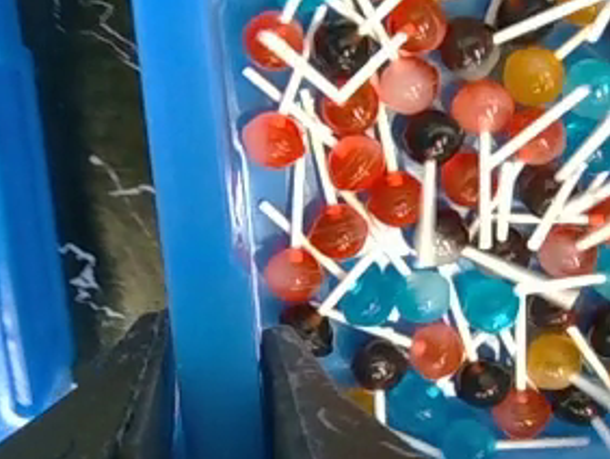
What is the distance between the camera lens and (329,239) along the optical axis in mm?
212

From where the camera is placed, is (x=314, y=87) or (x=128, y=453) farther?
(x=314, y=87)

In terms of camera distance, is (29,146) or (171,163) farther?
(29,146)

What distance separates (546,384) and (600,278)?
0.103 ft

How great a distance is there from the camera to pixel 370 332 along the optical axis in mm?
225

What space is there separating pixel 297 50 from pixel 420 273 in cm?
6.4

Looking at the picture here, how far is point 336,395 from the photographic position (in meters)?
0.106

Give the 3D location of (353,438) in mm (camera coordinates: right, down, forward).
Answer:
(5, 22, 89)

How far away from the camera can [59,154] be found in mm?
213

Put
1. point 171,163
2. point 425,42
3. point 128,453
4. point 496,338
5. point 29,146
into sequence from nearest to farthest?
1. point 128,453
2. point 171,163
3. point 29,146
4. point 425,42
5. point 496,338

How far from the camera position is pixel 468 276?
0.222 metres

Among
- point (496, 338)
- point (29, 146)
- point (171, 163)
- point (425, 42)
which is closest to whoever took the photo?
point (171, 163)

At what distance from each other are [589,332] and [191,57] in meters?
0.163

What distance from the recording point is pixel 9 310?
16.6 cm

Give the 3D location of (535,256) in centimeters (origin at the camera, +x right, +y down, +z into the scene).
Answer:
(5.9, 0.7, 22.3)

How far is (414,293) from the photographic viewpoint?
21.9 centimetres

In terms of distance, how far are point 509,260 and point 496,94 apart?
0.043 metres

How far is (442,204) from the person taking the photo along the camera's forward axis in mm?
218

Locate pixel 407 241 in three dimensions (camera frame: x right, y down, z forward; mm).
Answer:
(26, 3, 218)

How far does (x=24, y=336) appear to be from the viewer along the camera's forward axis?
16.9 cm

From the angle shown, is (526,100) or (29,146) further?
(526,100)
